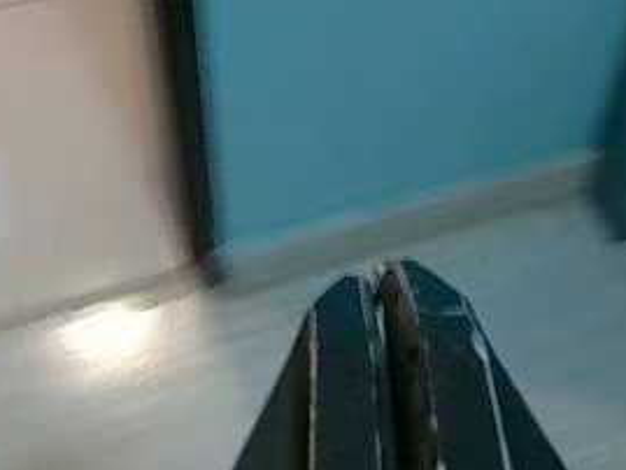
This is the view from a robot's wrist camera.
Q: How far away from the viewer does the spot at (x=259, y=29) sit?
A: About 73 centimetres.
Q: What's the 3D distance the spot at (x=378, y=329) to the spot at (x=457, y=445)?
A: About 2 centimetres.
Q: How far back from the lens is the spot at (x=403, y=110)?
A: About 85 centimetres.
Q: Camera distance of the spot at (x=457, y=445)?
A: About 8 centimetres.
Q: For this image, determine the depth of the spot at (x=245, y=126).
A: About 80 centimetres.
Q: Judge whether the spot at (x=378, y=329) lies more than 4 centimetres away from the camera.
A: Yes.
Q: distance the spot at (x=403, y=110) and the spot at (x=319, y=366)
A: About 78 centimetres.
